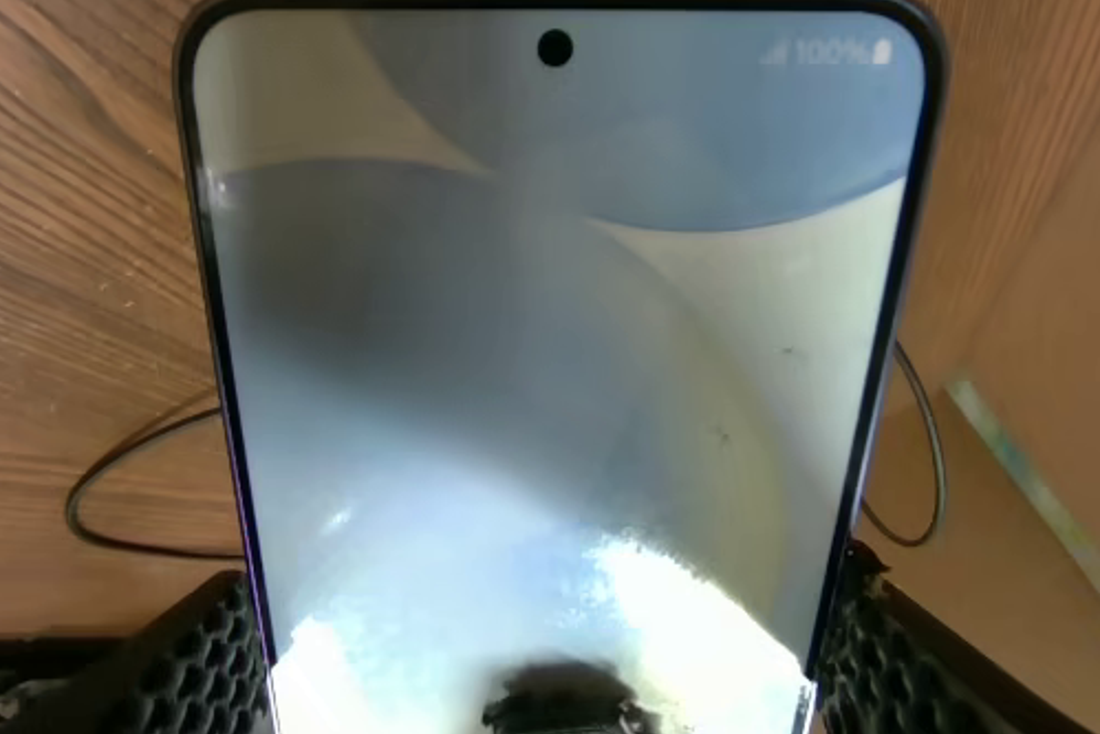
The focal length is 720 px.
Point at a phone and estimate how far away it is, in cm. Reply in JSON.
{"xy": [556, 197], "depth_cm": 6.8}
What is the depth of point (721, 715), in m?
0.098
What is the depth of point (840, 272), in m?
0.071
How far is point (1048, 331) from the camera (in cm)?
61.2
